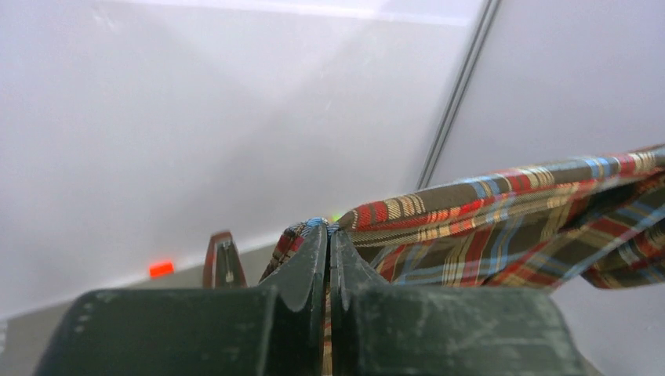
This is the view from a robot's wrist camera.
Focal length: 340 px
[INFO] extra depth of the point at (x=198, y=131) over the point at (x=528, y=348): 25.5 inches
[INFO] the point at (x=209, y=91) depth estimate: 25.3 inches
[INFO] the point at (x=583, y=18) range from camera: 27.9 inches
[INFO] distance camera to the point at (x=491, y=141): 37.3 inches
